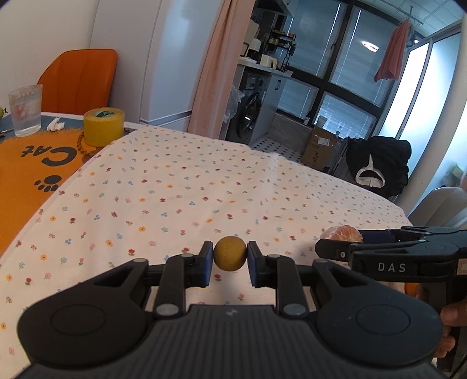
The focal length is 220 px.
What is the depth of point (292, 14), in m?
1.85
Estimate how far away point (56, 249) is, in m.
0.15
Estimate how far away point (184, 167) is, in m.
0.33
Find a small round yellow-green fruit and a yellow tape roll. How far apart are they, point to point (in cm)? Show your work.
Small round yellow-green fruit: at (229, 255), depth ≈ 13.9 cm
Yellow tape roll: at (102, 125), depth ≈ 30.7 cm
Difference across the image ≈ 26.6 cm
Depth difference = 30.7 − 13.9 = 16.8 cm
Total distance = √(difference across the image² + depth difference²) = √(26.6² + 16.8²) = 31.5 cm
